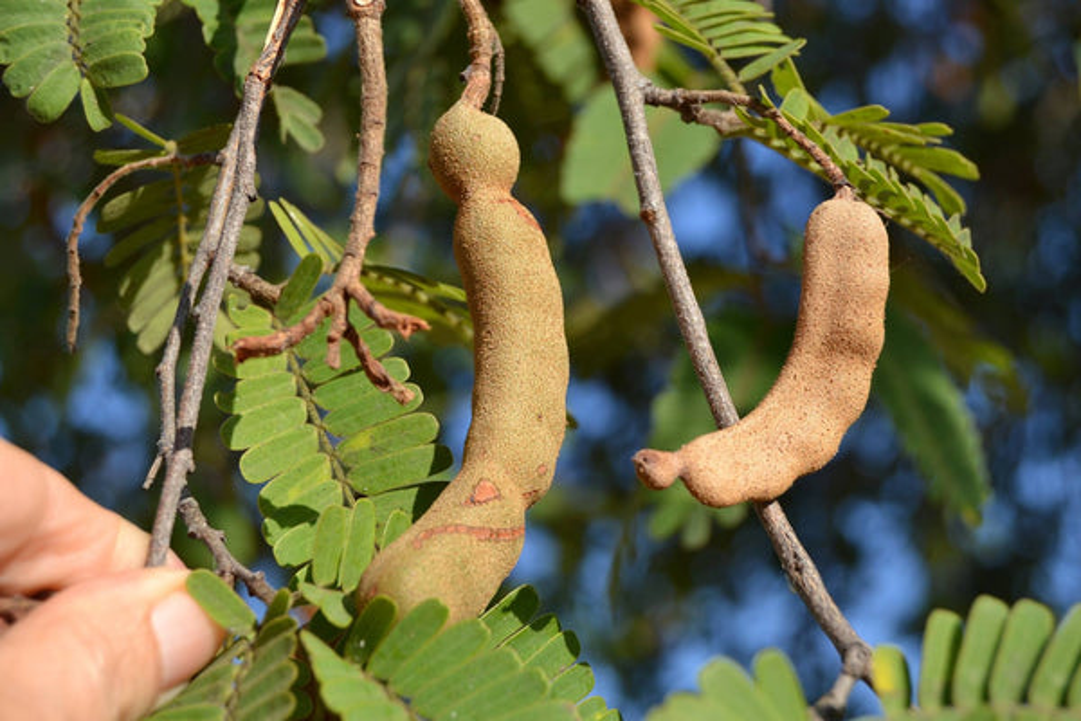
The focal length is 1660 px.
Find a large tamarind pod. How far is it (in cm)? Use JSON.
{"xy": [501, 383], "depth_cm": 29.8}
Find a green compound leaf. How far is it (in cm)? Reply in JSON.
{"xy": [327, 447], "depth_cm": 32.8}
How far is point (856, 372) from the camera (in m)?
0.309
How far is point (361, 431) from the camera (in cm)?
32.6
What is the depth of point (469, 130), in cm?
31.7
